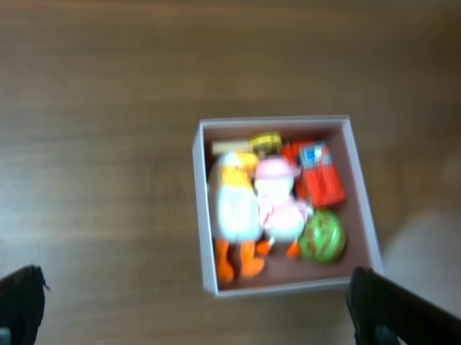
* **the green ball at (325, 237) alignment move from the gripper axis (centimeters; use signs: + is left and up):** (-15.1, -16.6)
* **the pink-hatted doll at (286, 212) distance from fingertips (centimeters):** 29.9
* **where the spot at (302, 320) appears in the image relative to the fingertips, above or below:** below
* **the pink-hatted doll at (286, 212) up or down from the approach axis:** down
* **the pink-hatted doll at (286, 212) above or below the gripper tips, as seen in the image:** above
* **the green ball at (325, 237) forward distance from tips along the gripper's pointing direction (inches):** 9.2
